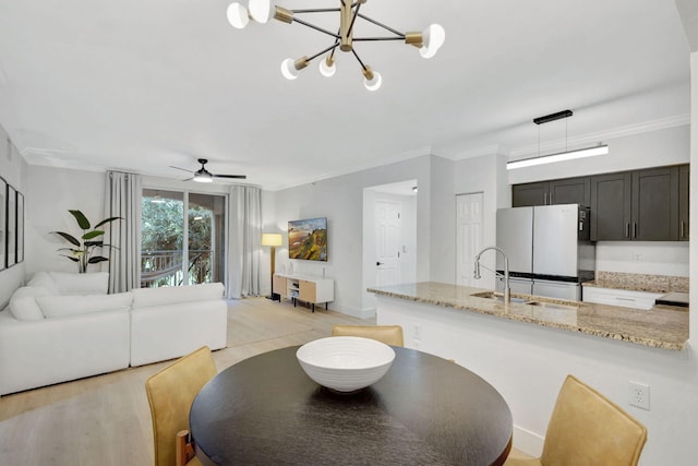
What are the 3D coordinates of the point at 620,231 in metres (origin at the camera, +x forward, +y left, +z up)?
(3.75, -3.05, 0.01)

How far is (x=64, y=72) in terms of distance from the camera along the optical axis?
8.30 ft

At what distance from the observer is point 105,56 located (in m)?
2.30

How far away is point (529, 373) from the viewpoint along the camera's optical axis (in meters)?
2.01

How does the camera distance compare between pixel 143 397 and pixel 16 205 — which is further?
pixel 16 205

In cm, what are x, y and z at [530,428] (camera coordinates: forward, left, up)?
(201, -109, -118)

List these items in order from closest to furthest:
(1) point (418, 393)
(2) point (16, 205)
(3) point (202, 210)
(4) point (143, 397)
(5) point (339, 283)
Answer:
(1) point (418, 393) → (4) point (143, 397) → (2) point (16, 205) → (5) point (339, 283) → (3) point (202, 210)

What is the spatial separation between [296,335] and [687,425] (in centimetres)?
381

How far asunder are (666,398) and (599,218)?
2.90 meters

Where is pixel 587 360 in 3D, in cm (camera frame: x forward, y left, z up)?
(179, -128, -69)

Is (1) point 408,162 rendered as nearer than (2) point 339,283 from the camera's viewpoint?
Yes

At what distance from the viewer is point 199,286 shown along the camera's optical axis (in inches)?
157

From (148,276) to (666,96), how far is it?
8.02 meters

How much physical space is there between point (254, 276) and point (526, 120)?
20.1 feet

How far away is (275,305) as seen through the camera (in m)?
6.65

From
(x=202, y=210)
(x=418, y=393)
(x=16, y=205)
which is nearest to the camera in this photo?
(x=418, y=393)

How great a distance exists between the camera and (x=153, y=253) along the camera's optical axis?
668 cm

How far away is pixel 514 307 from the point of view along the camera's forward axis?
7.33ft

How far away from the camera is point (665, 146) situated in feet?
11.3

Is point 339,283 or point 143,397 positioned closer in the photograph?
point 143,397

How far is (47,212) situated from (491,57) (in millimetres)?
6890

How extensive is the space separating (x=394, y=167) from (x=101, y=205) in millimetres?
5276

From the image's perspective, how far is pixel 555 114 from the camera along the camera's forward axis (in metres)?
3.26
